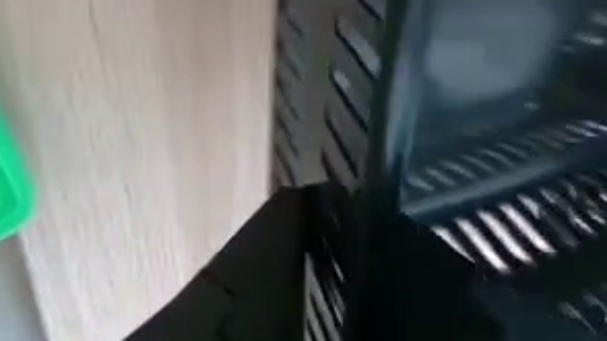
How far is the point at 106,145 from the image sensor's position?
6.87 inches

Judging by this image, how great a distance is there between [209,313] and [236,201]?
144 mm

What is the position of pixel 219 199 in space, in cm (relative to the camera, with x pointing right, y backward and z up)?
(-2.6, -20.5, -0.8)

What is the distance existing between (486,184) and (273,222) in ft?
0.30

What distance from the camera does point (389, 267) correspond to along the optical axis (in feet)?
0.26

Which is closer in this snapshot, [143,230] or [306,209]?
[306,209]

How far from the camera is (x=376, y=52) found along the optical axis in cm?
7.5

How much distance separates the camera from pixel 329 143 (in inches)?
3.68

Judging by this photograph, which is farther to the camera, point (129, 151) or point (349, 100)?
point (129, 151)

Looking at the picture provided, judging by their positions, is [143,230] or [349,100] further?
[143,230]

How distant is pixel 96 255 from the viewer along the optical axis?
18.9 centimetres

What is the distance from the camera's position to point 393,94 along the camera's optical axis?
0.246 ft

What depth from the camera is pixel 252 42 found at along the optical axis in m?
0.19

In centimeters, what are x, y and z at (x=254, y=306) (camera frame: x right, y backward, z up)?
(-0.5, -6.8, -1.3)

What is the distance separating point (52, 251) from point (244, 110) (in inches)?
2.62

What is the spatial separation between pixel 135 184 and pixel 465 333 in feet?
0.45

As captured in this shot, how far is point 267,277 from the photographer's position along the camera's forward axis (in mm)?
74

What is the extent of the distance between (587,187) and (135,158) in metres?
0.12

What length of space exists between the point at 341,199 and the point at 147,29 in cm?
9.6

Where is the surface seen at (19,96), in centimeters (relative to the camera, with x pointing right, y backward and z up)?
(-6.8, -15.5, 1.8)

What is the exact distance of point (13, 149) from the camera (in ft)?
0.48
